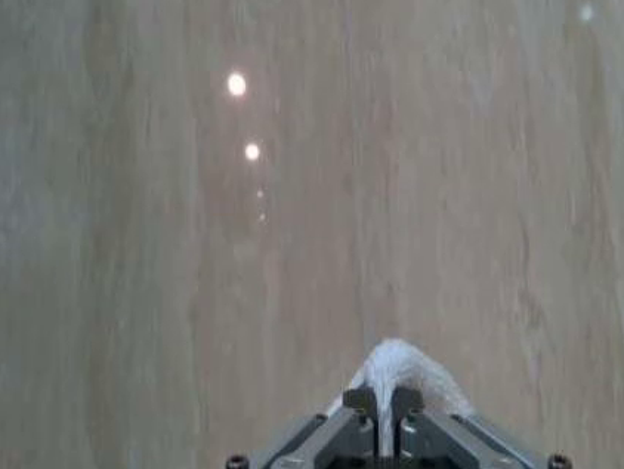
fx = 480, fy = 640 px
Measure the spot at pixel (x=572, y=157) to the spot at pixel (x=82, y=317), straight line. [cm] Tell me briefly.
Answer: Roughly 33.4 cm in a straight line.
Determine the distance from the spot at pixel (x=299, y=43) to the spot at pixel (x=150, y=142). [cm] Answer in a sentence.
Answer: It's about 11.0 cm.
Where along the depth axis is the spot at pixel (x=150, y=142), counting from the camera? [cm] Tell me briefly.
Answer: 31.8 cm, roughly.
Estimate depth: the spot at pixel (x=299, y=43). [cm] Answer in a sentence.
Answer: I'd estimate 33.0 cm.
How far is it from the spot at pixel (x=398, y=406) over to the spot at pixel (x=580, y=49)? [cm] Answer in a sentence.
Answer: I get 26.2 cm.
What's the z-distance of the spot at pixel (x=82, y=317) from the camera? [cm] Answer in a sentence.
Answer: That's 30.3 cm.
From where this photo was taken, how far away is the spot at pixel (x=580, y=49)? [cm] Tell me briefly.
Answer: 33.4 cm.
